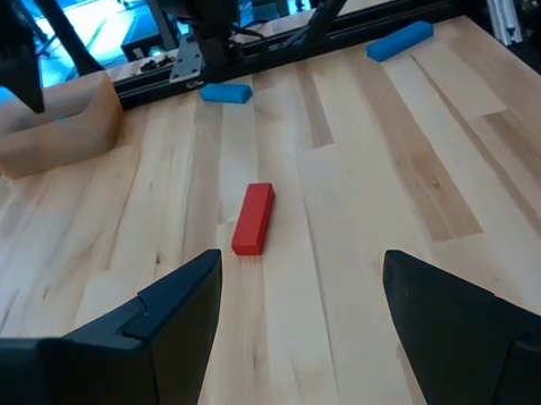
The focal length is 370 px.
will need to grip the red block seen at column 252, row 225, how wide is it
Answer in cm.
3cm
